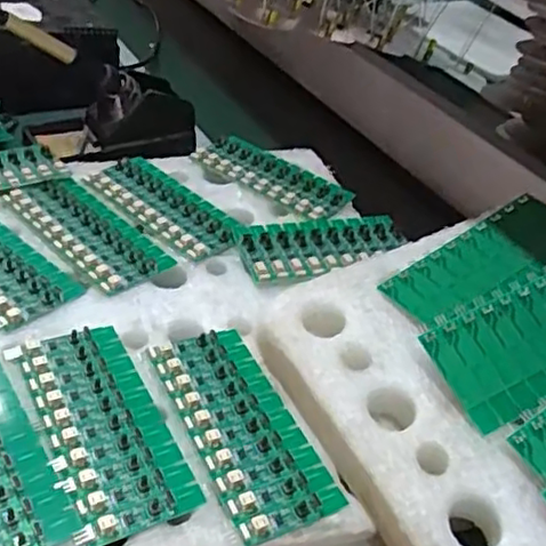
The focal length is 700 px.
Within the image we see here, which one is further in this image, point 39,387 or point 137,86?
point 137,86

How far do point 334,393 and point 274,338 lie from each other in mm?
54

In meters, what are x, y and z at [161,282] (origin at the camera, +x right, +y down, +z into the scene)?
(-0.079, 0.007, 0.492)

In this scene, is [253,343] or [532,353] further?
[253,343]

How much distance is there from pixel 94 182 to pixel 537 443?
37.9cm

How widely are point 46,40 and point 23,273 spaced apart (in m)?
0.22

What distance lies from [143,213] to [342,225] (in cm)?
15.8

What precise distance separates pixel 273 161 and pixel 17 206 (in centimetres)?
22.7

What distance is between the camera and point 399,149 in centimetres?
76.0

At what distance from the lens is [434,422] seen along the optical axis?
0.38 metres

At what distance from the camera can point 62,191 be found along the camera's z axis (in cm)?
55.1

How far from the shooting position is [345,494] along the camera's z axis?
383mm

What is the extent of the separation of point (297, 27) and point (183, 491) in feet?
2.04

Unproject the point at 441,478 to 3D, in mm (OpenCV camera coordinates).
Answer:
(86, 104, 364)

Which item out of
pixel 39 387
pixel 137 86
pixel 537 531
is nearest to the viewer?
pixel 537 531

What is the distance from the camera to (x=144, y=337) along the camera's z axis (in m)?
0.45

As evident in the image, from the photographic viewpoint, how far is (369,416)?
38.3 cm

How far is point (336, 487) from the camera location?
0.38m

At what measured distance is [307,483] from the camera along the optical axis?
0.38 meters

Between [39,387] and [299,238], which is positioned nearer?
[39,387]

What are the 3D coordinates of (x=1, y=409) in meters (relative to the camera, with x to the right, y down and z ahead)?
(-0.147, 0.074, 0.378)

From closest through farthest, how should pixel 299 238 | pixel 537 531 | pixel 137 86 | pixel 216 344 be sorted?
pixel 537 531, pixel 216 344, pixel 299 238, pixel 137 86

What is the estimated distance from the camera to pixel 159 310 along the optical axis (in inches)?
18.50
